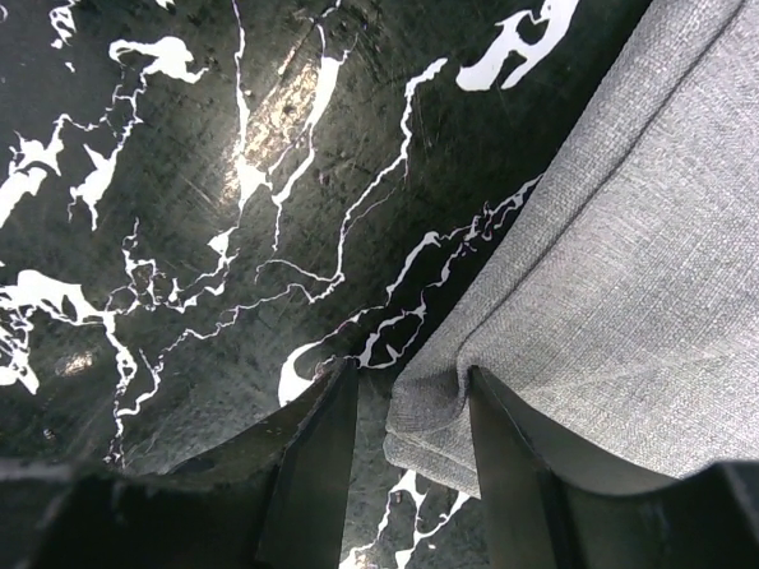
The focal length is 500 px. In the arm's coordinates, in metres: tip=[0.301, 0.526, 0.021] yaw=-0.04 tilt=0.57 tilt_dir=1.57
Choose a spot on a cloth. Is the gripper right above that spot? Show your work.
Cloth: pixel (642, 305)
Where the gripper would land: (407, 376)
Offset right in the picture ≈ 0.065 m
Offset up in the picture ≈ 0.024 m
Picture right, in the arm's axes = (cos(yaw), sin(yaw)) = (cos(-0.04), sin(-0.04)) = (0.999, -0.040)
Picture up, in the arm's axes = (-sin(yaw), cos(yaw)) = (0.040, 0.999)
Move = offset right × picture right + offset up × picture up = 0.065 × (0.999, -0.040) + 0.024 × (0.040, 0.999) = (0.066, 0.021) m
New position = tip + move = (0.301, 0.526) + (0.066, 0.021) = (0.367, 0.547) m
Length of the move = √(0.066² + 0.021²) = 0.069 m
Lined up (within 0.02 m)? 0.069 ≥ 0.02, so no
